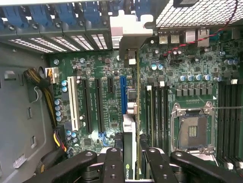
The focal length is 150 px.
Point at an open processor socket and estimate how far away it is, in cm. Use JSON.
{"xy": [194, 129], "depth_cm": 25.8}
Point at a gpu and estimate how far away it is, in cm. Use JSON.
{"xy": [128, 147], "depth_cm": 13.0}
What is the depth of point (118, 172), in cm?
7.7
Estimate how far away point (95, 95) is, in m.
0.248
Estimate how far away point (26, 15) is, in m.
0.124
